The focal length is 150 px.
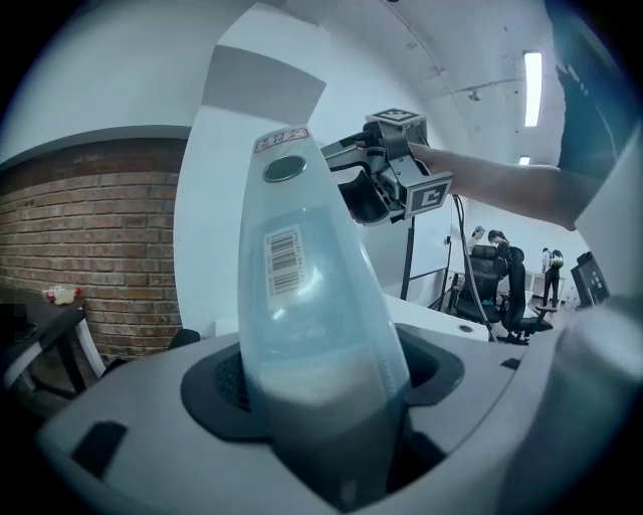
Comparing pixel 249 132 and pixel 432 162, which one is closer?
pixel 432 162

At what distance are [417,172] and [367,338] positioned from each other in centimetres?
16.9

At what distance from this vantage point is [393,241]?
4.103ft

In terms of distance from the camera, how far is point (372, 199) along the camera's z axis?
0.674ft

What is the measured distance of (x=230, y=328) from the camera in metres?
0.38

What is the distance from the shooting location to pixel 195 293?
1.258 feet

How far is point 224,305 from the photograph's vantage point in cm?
43.6

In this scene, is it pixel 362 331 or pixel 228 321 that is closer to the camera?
pixel 362 331

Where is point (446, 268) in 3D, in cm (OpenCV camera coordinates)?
(146.8, 16.7, 152.2)

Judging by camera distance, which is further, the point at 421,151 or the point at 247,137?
the point at 247,137

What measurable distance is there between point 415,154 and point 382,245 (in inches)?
42.14

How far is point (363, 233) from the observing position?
1.03 m

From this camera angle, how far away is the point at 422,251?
962 mm

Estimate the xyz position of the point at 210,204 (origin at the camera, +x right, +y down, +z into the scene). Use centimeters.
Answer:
(-34.6, -15.1, 38.8)

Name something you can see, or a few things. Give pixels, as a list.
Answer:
- barcode (283, 262)

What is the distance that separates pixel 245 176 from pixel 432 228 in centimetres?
129.6

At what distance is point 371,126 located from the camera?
160mm

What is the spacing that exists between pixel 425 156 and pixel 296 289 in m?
0.21
